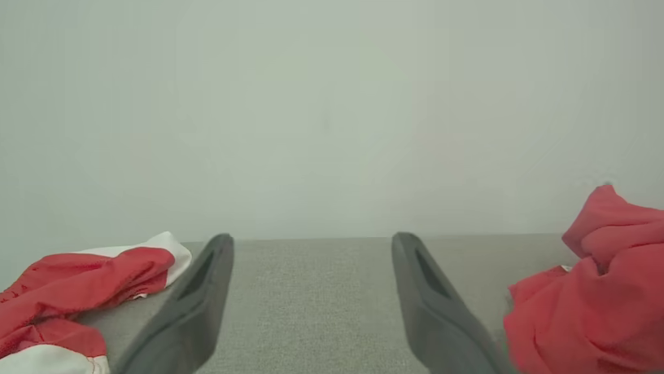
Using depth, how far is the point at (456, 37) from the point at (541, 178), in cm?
Around 26.9 centimeters.
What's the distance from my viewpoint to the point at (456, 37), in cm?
The camera is 61.2 centimeters from the point at (456, 37).
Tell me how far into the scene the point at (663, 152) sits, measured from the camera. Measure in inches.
Depth: 26.2 inches.
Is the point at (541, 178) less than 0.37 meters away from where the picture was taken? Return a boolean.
False
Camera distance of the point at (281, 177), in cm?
Close to 65.9 centimeters.
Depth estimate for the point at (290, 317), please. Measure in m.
0.337 meters or so.
